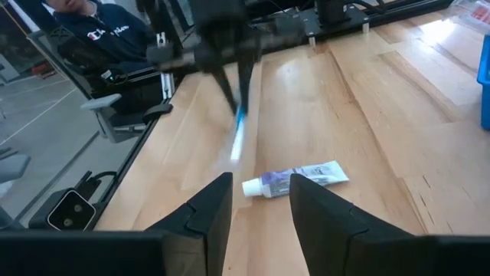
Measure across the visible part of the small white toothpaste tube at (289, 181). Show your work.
Actual span ≈ 10.1 cm
Edges: (243, 189), (343, 172)
Span in the image = √((343 − 243)² + (189 − 172)²) = 101 px
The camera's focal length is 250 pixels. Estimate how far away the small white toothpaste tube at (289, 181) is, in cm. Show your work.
Distance from the camera = focal length × actual span / span in the image = 250 × 10.1 / 101 = 25.0 cm
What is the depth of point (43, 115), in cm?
331.4
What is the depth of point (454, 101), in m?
0.280
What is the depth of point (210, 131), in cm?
37.9
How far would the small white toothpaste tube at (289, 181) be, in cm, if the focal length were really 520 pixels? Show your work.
Distance from the camera = focal length × actual span / span in the image = 520 × 10.1 / 101 = 52.0 cm
